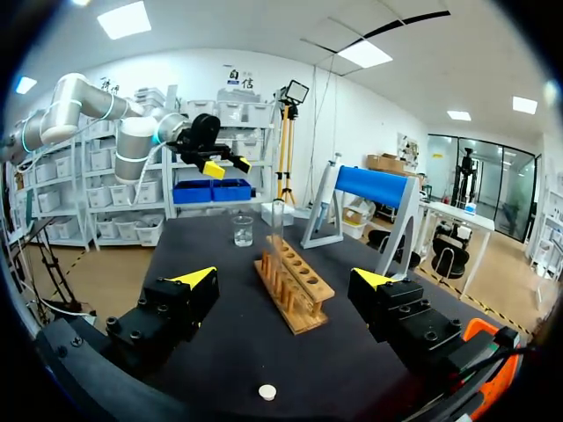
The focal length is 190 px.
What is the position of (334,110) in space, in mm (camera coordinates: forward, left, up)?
(2794, -841, 1620)

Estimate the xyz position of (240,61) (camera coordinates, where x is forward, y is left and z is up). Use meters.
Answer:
(1.985, 0.631, 2.021)

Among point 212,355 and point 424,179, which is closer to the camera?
point 212,355

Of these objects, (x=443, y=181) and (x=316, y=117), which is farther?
(x=443, y=181)

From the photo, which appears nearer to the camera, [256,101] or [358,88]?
[256,101]

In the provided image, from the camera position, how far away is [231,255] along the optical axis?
51.7 centimetres

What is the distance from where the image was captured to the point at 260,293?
1.219 ft

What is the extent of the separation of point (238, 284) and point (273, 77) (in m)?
2.76

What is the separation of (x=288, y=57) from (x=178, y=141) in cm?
281.9

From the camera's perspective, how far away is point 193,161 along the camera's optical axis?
329 mm

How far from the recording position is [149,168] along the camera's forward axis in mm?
1495

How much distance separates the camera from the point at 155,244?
5.243ft

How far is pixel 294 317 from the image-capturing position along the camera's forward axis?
0.29 meters

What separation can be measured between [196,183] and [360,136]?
2.92 meters

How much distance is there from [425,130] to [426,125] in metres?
0.23

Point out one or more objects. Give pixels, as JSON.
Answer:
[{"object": "stopper", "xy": [266, 392]}, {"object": "beaker", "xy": [244, 230]}, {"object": "rack", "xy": [295, 285]}]

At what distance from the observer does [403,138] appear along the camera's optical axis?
3.72 meters

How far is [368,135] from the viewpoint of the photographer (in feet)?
10.62
